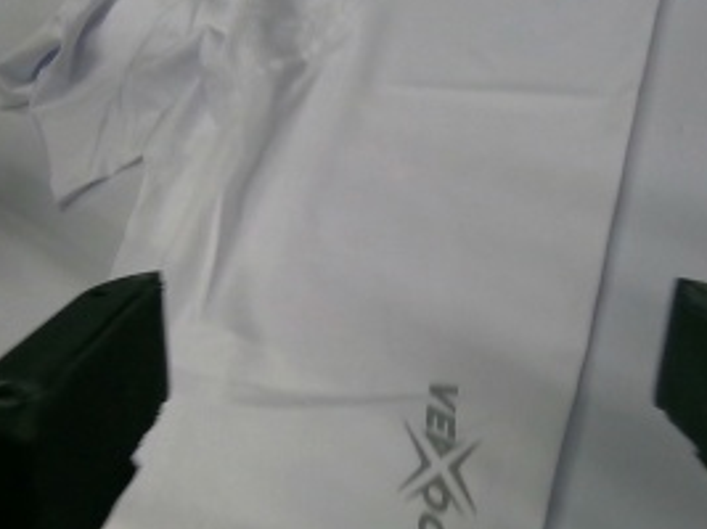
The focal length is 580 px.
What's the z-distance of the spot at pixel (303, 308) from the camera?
0.221 m from the camera.
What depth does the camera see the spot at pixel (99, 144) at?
Around 0.316 m.
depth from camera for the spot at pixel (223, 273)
0.243 m or so.
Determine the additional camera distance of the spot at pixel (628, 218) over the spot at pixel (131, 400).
0.107 m behind.
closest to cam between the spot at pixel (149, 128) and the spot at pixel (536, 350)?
It's the spot at pixel (536, 350).
